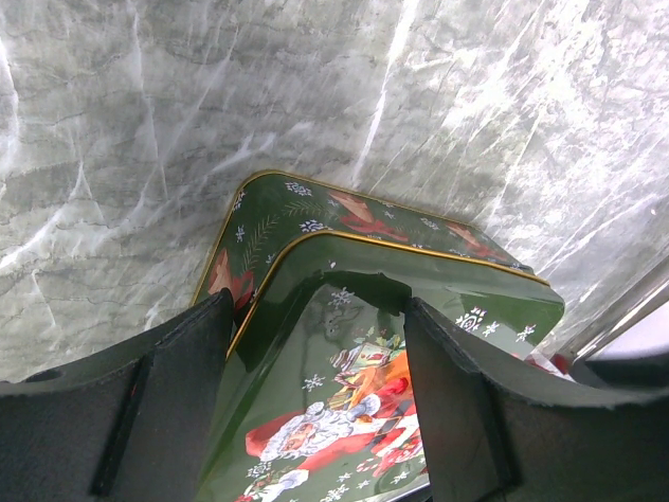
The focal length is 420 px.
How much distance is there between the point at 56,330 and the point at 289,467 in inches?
4.41

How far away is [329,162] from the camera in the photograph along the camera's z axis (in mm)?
175

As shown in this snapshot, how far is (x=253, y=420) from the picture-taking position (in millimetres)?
146

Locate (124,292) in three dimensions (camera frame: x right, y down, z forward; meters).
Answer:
(-0.085, 0.017, 0.166)

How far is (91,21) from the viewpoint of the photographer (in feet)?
0.360

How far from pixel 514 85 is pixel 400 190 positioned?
7.4 centimetres

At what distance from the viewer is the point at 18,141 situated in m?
0.118

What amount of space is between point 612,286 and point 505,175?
1.063 ft

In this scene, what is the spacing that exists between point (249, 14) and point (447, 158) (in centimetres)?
11.9

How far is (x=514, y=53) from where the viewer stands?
0.187m

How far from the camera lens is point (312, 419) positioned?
0.542ft

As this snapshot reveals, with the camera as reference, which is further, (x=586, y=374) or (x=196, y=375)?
(x=586, y=374)

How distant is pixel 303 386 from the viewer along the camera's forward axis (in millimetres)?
148

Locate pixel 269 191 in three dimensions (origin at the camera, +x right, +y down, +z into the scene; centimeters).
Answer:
(-2.4, -2.2, 15.3)

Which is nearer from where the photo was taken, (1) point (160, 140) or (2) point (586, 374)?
(1) point (160, 140)

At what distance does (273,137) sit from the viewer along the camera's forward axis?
0.511 ft

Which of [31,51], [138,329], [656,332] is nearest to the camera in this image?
[31,51]

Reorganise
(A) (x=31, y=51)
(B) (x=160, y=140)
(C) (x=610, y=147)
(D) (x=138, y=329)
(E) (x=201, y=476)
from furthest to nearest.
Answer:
(C) (x=610, y=147), (D) (x=138, y=329), (E) (x=201, y=476), (B) (x=160, y=140), (A) (x=31, y=51)

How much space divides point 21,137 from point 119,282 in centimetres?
6.3

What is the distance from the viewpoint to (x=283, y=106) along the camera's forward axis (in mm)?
150

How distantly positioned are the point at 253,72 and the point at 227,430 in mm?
123

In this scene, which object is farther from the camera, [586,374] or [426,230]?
[586,374]

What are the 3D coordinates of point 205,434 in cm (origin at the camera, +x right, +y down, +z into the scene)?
(-3.8, 5.4, 12.0)
